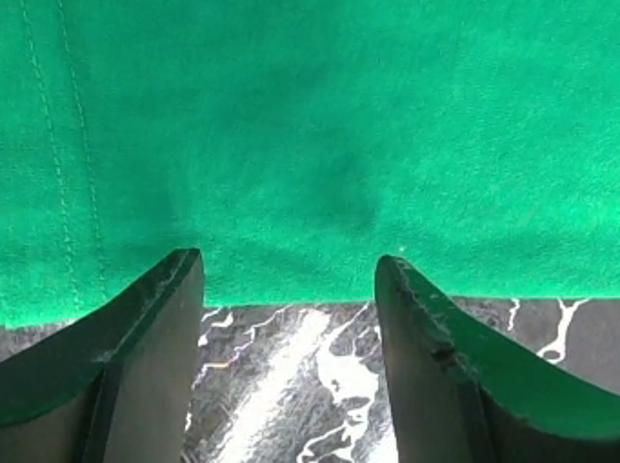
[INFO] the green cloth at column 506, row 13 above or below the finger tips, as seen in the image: Above.
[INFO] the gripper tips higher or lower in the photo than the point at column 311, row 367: Higher.
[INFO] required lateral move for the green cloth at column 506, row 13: Right.
